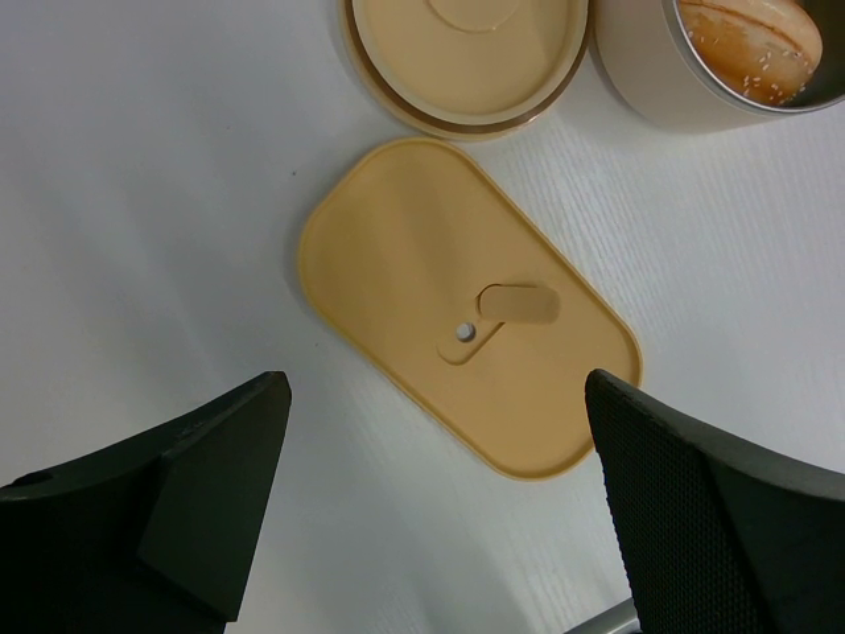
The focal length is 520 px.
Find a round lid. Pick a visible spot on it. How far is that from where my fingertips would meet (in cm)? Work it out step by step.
Where the fingertips would meet: at (432, 384), depth: about 14.9 cm
Round lid: at (465, 69), depth: about 23.3 cm
Forward = object depth - fingertip depth = 23.3 - 14.9 = 8.4 cm
Right of the fingertips: about 1.5 cm
Down from the fingertips: about -13.2 cm
Distance = sqrt(forward^2 + right^2 + down^2) = sqrt(8.4^2 + 1.5^2 + (-13.2)^2) = 15.7 cm
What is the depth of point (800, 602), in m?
0.06
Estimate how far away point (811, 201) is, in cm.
28.0
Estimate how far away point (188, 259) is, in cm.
23.7
